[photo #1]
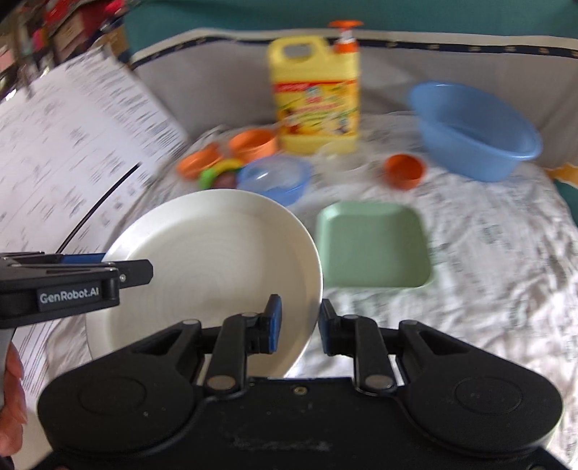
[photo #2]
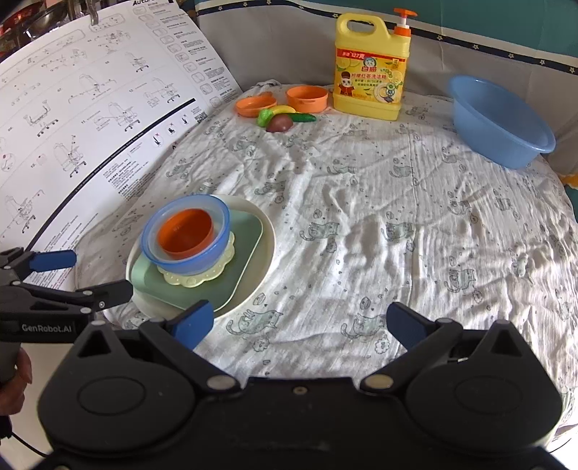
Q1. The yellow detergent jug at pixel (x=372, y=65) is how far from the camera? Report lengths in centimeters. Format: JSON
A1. {"estimate_cm": 43.5}

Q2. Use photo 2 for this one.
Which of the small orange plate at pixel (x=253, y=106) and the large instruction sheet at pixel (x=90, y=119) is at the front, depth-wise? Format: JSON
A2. {"estimate": "large instruction sheet"}

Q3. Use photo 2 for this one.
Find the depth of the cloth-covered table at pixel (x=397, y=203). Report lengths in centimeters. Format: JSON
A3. {"estimate_cm": 36.0}

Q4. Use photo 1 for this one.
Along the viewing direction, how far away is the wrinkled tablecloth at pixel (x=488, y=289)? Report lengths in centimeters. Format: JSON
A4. {"estimate_cm": 26.0}

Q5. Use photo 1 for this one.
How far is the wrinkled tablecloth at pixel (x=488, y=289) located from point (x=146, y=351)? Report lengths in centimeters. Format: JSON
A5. {"estimate_cm": 33.5}

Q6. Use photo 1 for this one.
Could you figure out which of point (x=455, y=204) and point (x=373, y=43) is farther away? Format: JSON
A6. {"estimate": "point (x=373, y=43)"}

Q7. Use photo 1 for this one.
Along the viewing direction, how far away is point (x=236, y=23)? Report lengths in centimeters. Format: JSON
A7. {"estimate_cm": 48.2}

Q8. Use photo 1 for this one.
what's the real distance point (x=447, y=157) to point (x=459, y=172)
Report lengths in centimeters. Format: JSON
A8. {"estimate_cm": 3.4}

